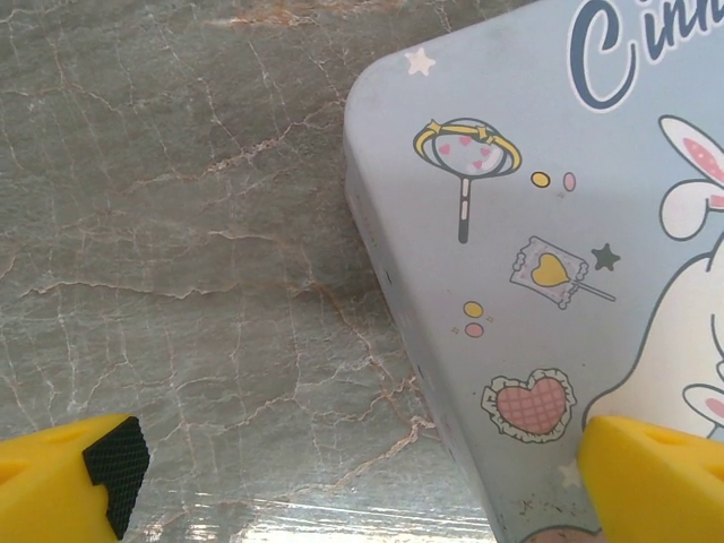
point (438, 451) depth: 16.5 centimetres.
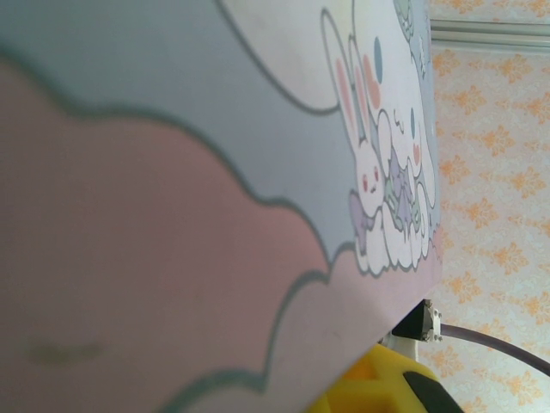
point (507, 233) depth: 61.3 centimetres.
